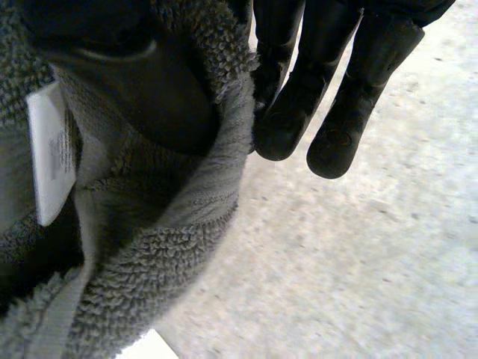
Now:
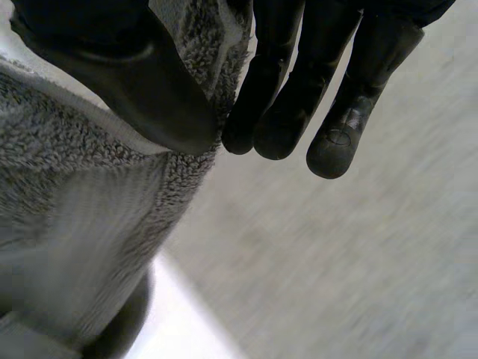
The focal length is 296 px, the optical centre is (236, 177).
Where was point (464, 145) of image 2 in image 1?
[457, 271]
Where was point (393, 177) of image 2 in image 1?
[409, 308]
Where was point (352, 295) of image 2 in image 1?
out of view
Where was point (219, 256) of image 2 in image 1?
out of view
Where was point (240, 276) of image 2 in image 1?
out of view
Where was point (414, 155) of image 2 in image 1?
[419, 286]
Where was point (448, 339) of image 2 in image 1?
out of view
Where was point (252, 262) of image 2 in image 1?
out of view
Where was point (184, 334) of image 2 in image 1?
out of view
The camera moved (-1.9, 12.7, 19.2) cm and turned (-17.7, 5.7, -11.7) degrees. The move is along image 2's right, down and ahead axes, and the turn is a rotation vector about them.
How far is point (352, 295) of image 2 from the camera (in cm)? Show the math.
Same point in image 1: out of view, so can't triangulate
Depth ~ 50.4 cm
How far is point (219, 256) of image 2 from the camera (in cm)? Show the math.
Same point in image 1: out of view, so can't triangulate
Depth ~ 54.2 cm
